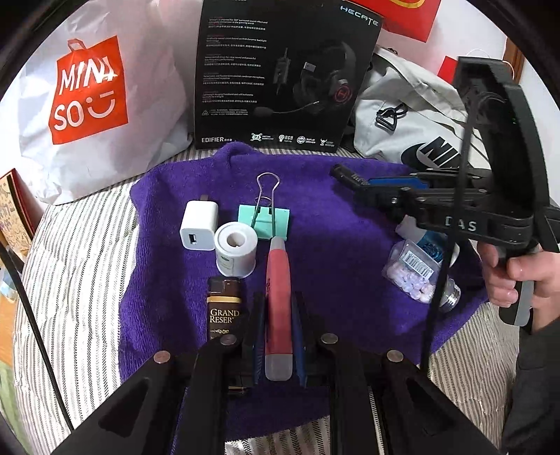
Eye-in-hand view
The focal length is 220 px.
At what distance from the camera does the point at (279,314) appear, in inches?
4.2in
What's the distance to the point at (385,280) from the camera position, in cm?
17.3cm
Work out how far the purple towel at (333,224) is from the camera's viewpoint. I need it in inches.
7.9in
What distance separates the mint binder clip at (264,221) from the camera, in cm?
17.2cm
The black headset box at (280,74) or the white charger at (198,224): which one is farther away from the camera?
the black headset box
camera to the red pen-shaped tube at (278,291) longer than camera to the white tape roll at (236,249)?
nope
